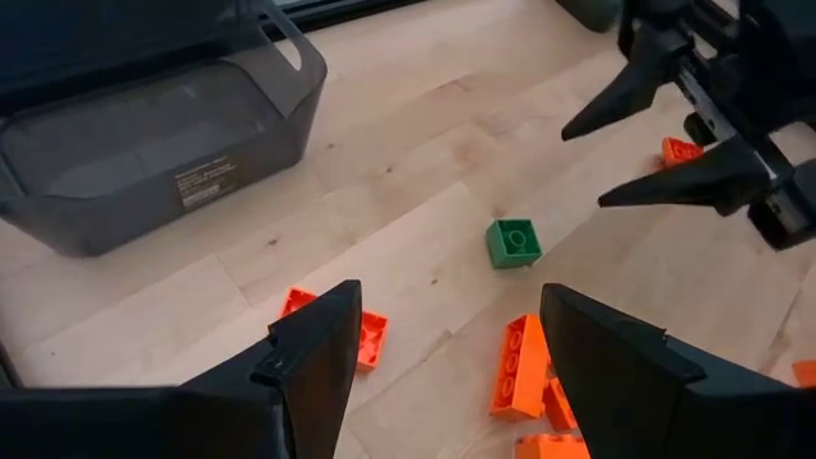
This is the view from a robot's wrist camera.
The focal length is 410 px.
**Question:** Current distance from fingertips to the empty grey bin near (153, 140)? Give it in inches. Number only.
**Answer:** 11.6

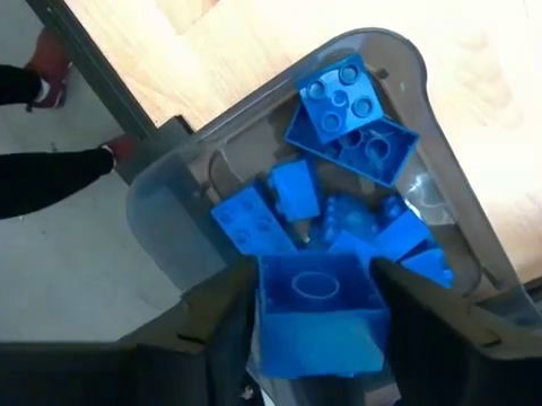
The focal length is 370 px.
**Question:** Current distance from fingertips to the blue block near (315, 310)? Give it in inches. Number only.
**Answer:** 1.0

